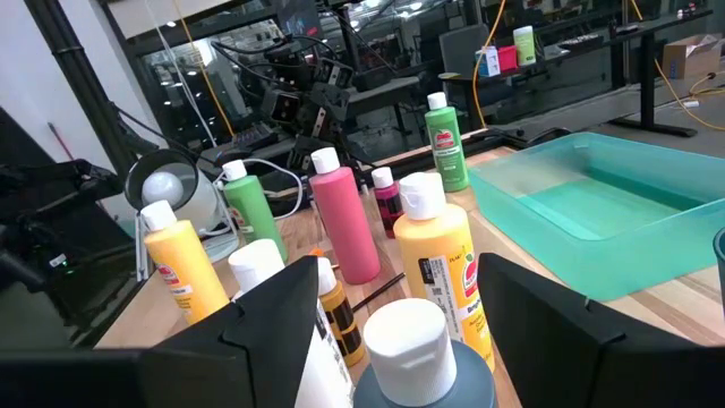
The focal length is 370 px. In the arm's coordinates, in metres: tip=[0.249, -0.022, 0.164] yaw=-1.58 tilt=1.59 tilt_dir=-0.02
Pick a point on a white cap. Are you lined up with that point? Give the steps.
White cap: pixel (406, 338)
Going straight down, the gripper lands at: (431, 354)
Error right in the picture ≈ -0.007 m
Error up in the picture ≈ 0.006 m
Picture right, in the arm's axes = (cos(yaw), sin(yaw)) = (cos(-1.58), sin(-1.58)) = (-0.009, -1.000)
Picture up, in the arm's axes = (-sin(yaw), cos(yaw)) = (1.000, -0.009)
Move = error right · picture right + error up · picture up = -0.007 · (-0.009, -1.000) + 0.006 · (1.000, -0.009) = (0.006, 0.007) m
Goal = tip + move = (0.249, -0.022) + (0.006, 0.007) = (0.255, -0.015) m
Length of the move = √(0.006² + 0.007²) = 0.009 m
Lined up (within 0.02 m)? 0.009 < 0.02, so yes
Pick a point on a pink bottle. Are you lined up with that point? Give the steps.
Pink bottle: pixel (338, 202)
Going straight down, the gripper lands at: (431, 354)
Error right in the picture ≈ -0.067 m
Error up in the picture ≈ 0.284 m
Picture right, in the arm's axes = (cos(yaw), sin(yaw)) = (cos(-1.58), sin(-1.58)) = (-0.009, -1.000)
Picture up, in the arm's axes = (-sin(yaw), cos(yaw)) = (1.000, -0.009)
Move = error right · picture right + error up · picture up = -0.067 · (-0.009, -1.000) + 0.284 · (1.000, -0.009) = (0.285, 0.064) m
Goal = tip + move = (0.249, -0.022) + (0.285, 0.064) = (0.534, 0.042) m
Length of the move = √(0.285² + 0.064²) = 0.292 m
Lined up (within 0.02 m)? 0.292 ≥ 0.02, so no
